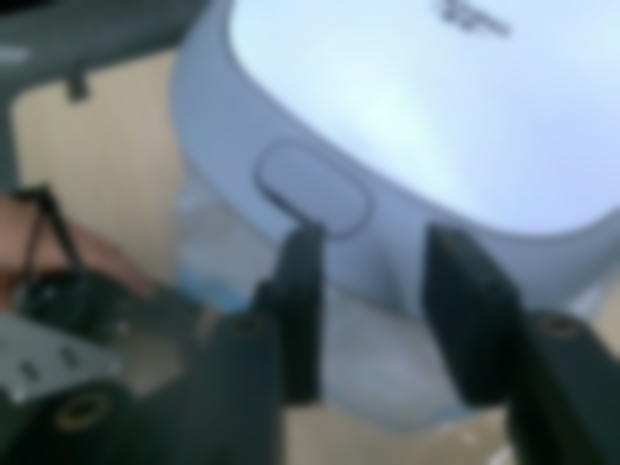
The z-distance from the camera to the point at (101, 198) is 16.9 in.
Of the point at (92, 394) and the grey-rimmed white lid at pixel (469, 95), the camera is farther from the grey-rimmed white lid at pixel (469, 95).
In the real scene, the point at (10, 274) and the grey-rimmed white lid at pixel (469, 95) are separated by 11.7 in, point to point.
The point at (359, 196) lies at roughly 5.3 in from the camera.
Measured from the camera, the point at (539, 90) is 5.7 in away.
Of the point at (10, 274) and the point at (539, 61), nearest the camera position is the point at (539, 61).
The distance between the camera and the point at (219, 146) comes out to 5.9 in.
